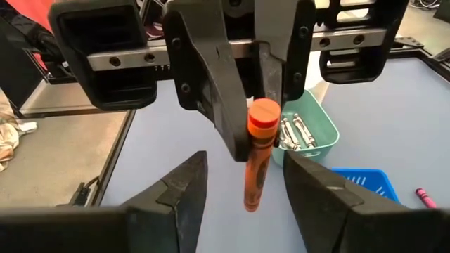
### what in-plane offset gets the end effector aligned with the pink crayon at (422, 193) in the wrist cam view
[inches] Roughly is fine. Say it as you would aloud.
right: eleven inches, down: six inches

